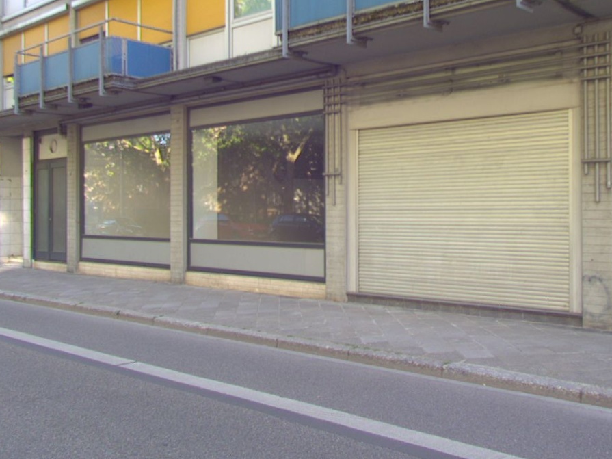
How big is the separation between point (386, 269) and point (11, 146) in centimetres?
1298

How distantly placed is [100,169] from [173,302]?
20.7ft

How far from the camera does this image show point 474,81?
29.0 feet

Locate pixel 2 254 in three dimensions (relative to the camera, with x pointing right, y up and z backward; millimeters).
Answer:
(-8231, -663, -18636)

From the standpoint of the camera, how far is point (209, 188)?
533 inches

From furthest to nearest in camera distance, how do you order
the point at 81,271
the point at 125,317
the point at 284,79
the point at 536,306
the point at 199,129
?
1. the point at 81,271
2. the point at 199,129
3. the point at 284,79
4. the point at 125,317
5. the point at 536,306

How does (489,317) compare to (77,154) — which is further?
(77,154)

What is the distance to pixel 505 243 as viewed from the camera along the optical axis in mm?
8783

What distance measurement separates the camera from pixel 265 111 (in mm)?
11744

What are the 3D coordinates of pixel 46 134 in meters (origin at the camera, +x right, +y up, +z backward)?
(-6.41, 2.29, -16.86)

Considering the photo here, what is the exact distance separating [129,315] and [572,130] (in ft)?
21.9

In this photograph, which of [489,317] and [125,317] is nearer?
[489,317]

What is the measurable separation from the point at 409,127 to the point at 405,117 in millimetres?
164

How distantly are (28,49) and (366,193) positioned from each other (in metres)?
8.48

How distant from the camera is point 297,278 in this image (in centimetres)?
1120

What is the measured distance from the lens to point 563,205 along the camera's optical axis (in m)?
8.26

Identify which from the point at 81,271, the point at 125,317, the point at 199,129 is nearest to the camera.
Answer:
the point at 125,317

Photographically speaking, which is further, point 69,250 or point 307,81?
point 69,250

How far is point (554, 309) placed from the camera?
8349 millimetres

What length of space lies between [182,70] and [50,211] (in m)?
5.85

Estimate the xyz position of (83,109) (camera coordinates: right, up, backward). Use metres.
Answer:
(-4.52, 2.38, -13.78)

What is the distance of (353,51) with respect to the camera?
936 centimetres

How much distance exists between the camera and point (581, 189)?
8076 millimetres
